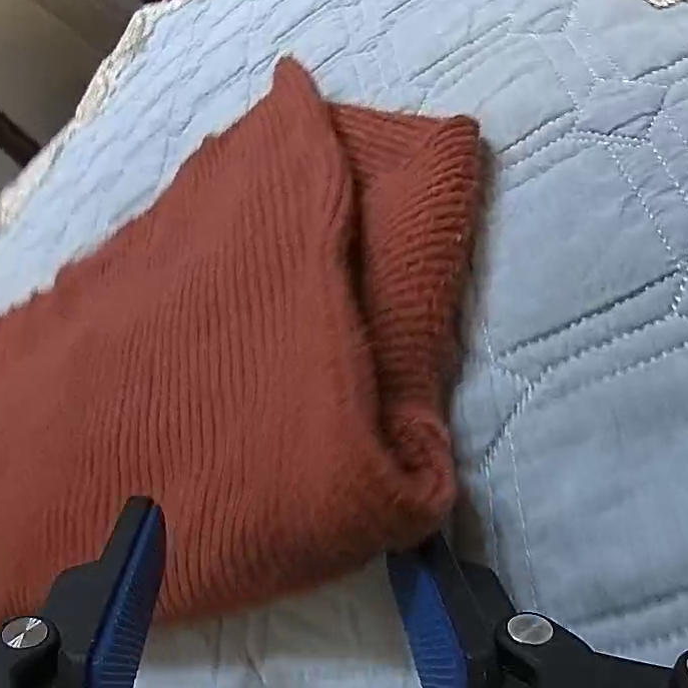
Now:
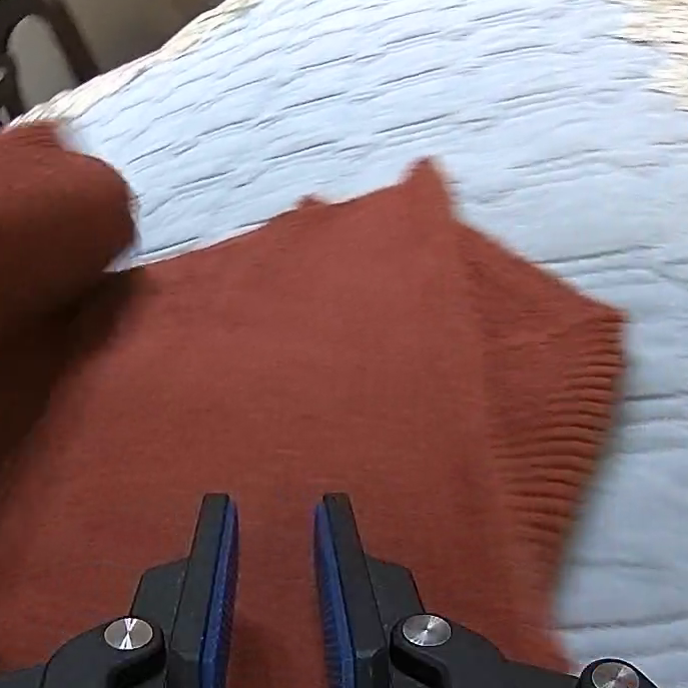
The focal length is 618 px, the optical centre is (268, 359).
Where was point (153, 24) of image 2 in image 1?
[86, 76]
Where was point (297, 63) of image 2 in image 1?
[194, 95]
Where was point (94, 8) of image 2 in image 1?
[23, 82]
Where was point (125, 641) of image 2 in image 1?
on the gripper
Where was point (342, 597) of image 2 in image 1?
on the gripper
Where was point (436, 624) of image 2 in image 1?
on the gripper
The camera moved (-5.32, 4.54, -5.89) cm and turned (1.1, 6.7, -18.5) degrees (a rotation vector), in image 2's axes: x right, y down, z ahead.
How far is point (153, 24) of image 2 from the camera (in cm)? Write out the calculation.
Match in image 1: (86, 76)
Lens distortion: too large to triangulate
Estimated depth ≈ 110.5 cm
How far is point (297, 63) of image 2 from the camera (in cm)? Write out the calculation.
Match in image 1: (194, 95)
Lens distortion: too large to triangulate
Estimated depth ≈ 40.4 cm
